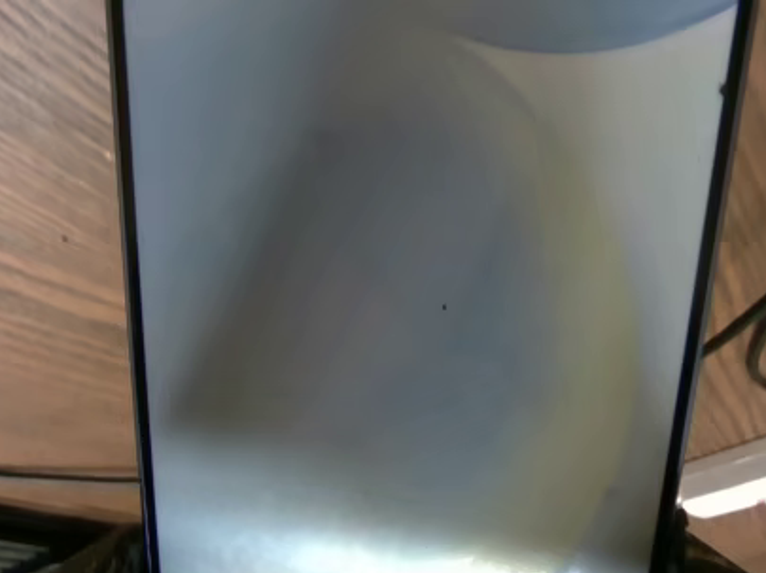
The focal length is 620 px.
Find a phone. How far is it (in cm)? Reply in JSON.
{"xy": [422, 173], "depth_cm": 7.5}
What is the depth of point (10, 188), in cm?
15.9
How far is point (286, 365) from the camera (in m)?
0.083
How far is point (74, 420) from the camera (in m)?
0.264
